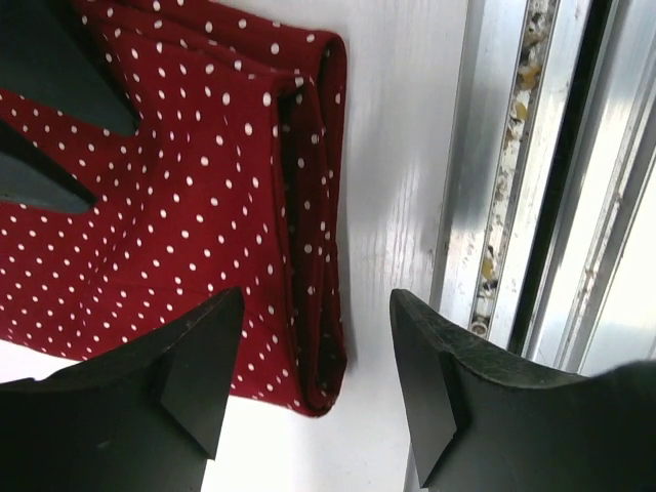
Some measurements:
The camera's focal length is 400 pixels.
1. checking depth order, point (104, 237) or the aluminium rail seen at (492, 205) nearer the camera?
the aluminium rail seen at (492, 205)
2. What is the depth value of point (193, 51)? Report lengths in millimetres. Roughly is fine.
146 millimeters
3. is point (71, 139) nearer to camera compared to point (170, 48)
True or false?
false
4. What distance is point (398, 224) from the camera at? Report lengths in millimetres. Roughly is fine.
168 millimeters
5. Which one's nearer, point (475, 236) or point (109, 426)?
point (109, 426)
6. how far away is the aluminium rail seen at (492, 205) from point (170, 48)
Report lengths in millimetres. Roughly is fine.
133 millimeters
